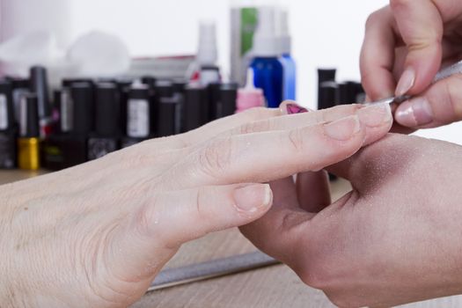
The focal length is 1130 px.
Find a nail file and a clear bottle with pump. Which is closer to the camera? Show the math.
Nail file: at (211, 269), depth ≈ 83.3 cm
Clear bottle with pump: at (267, 58), depth ≈ 118.6 cm
Compare the depths: 83.3 < 118.6
Answer: nail file
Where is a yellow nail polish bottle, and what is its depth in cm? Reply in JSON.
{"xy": [29, 134], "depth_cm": 116.2}
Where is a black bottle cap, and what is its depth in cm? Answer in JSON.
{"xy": [107, 110], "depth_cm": 113.2}
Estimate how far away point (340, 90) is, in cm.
115.9
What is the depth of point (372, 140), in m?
0.739
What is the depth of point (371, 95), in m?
0.913
